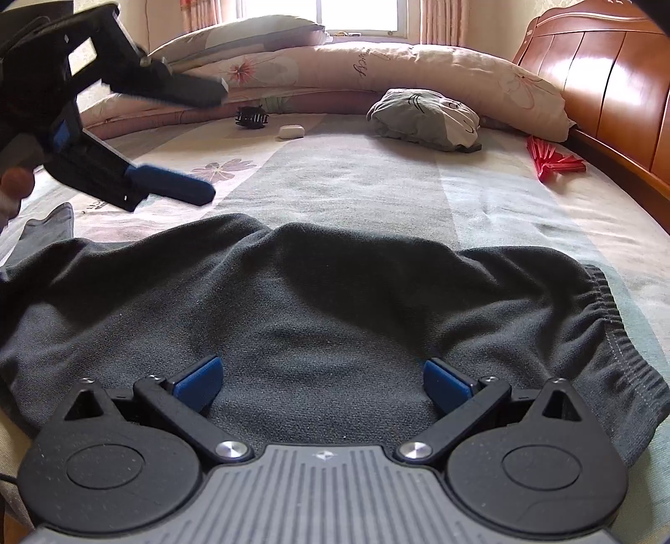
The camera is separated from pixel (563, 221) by 27.6 centimeters.
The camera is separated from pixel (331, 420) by 12.7 centimeters.
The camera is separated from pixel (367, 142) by 47.8 centimeters.
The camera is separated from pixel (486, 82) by 57.3 centimeters.
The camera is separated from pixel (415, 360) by 14.8 centimeters.
